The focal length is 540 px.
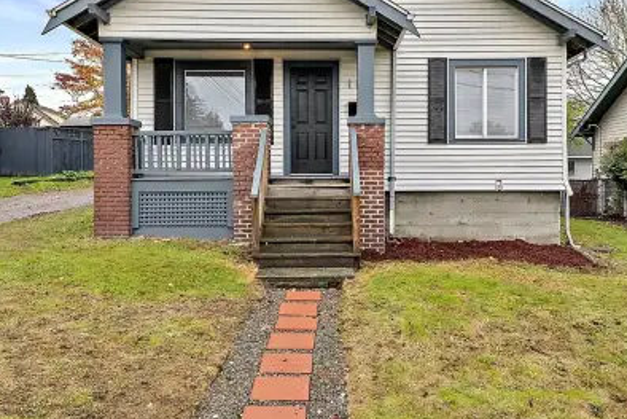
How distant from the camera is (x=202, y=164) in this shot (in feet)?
27.5

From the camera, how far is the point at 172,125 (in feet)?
31.5

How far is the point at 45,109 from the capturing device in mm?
47746

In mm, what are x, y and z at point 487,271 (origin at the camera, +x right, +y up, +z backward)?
(2245, -788, -6871)

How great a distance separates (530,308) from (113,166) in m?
6.04

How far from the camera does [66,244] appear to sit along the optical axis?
7.71 m

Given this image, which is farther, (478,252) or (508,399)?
(478,252)

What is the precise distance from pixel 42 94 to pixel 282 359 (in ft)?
170

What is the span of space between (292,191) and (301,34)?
2.38 metres

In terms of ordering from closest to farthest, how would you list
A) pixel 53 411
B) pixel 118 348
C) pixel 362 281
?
pixel 53 411 < pixel 118 348 < pixel 362 281

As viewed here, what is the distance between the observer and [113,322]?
185 inches

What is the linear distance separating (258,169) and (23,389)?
165 inches

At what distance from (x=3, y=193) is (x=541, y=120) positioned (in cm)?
1432

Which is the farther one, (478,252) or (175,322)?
(478,252)

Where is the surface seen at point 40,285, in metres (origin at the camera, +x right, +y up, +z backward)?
(-2.85, -0.79, -5.75)

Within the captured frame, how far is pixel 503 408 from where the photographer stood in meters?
3.27

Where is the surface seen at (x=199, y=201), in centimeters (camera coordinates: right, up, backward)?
(-173, 13, -822)

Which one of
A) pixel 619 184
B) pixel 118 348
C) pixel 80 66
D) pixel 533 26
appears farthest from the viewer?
pixel 80 66

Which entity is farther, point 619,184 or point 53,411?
point 619,184

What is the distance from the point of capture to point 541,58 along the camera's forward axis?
9.34 metres

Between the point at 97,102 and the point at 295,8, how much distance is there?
31505 millimetres

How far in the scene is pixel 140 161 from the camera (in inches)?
330

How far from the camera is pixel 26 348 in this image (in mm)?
4105
